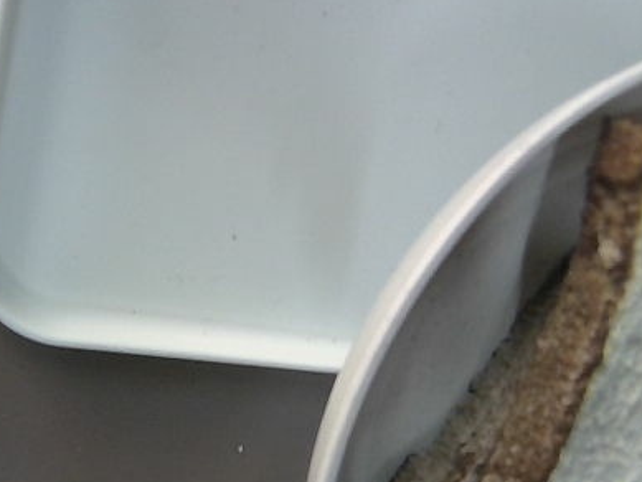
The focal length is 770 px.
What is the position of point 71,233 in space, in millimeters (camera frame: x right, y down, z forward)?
(-74, -2, 223)

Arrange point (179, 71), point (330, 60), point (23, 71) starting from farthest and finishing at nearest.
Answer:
point (330, 60)
point (179, 71)
point (23, 71)

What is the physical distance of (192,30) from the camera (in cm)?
23.2

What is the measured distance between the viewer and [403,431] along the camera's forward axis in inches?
7.03

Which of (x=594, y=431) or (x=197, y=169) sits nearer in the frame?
(x=594, y=431)

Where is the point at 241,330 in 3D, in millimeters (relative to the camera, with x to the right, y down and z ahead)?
(-26, 30, 250)

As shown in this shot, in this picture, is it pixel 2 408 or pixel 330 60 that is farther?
pixel 330 60

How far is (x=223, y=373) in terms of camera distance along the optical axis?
25.4cm

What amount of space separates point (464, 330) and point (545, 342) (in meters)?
0.02

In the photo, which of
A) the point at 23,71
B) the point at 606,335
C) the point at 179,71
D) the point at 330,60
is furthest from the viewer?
the point at 330,60

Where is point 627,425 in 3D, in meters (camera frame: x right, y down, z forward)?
(0.063, 0.038, 0.163)

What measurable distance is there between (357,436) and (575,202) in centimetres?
7.3

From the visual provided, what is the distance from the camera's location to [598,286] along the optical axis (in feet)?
0.53

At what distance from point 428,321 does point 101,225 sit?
10.7 centimetres

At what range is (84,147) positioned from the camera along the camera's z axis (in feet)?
0.73

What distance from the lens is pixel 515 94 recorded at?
0.29 meters

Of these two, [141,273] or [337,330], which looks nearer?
[141,273]

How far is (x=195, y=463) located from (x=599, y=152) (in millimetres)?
164

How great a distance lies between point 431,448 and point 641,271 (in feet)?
0.20

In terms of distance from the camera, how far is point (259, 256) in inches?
9.89

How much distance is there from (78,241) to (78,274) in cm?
1.0

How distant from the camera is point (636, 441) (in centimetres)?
16.4

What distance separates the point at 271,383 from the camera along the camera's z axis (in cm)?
26.3
